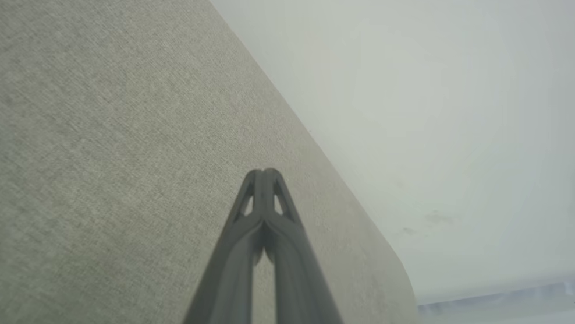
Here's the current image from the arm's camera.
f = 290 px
Seen from the camera, which is farther off, the spot at (328, 96) or the spot at (483, 290)? -> The spot at (483, 290)
The spot at (224, 151) vs the spot at (570, 50): is the first one nearer the camera? Return a boolean. -> True
Please compare the spot at (252, 139) and the spot at (40, 187) and say which is nearer to the camera. -> The spot at (40, 187)
Based on this photo, what's the distance between the spot at (40, 187) and the spot at (315, 233) (meters)? -> Around 0.253 meters
How far off is the spot at (315, 233) from whoever took this picture (meters)? -> Around 0.321 meters
Tell me how far it is between the spot at (483, 290) and the spot at (328, 96). [meters] -> Around 0.981 meters
